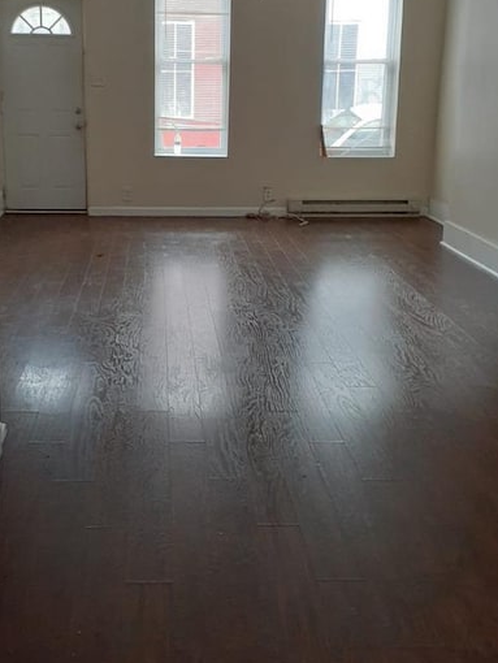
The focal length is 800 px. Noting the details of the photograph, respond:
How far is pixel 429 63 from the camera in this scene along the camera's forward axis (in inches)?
310

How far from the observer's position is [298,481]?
2.93 m

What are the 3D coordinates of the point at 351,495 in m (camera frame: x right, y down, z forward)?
(0.35, 0.56, 2.85)

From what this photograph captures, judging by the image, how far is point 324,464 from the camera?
3.06 metres

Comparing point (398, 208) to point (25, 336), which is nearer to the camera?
point (25, 336)

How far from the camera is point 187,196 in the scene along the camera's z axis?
8095 mm

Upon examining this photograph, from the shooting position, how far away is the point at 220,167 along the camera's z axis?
8019 millimetres

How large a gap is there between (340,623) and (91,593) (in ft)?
2.23

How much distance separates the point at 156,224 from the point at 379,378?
14.0 feet

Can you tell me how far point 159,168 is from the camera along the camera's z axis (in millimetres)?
7986

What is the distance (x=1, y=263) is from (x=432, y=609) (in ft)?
15.0

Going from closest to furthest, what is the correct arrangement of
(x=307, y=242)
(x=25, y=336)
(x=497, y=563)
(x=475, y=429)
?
(x=497, y=563)
(x=475, y=429)
(x=25, y=336)
(x=307, y=242)

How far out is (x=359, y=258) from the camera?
6.48 metres

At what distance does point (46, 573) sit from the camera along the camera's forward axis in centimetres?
234

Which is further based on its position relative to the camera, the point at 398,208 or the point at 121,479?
the point at 398,208

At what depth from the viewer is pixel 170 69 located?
778 cm

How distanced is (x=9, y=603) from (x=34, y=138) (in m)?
6.42

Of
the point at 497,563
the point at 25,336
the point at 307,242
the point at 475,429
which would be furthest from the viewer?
the point at 307,242

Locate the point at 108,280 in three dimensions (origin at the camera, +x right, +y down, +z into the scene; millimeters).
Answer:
(-991, -363, 5596)

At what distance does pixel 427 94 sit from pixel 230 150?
6.70ft

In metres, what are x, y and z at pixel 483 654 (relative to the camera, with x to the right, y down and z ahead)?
(0.58, 0.80, 2.11)

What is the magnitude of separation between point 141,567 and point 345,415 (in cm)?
137

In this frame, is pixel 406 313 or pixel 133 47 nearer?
pixel 406 313
